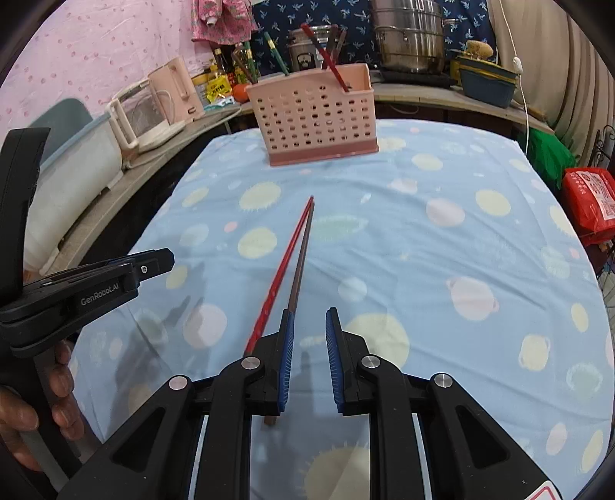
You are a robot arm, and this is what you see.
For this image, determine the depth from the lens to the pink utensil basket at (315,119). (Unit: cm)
It's roughly 31.3 cm from the lens.

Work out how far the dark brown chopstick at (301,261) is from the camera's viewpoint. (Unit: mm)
The dark brown chopstick at (301,261) sits about 231 mm away.

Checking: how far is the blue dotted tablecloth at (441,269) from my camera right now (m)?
Its depth is about 0.191 m.

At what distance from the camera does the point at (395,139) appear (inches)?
14.5 in, roughly.

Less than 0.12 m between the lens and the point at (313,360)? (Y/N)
N

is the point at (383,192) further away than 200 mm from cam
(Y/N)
Y

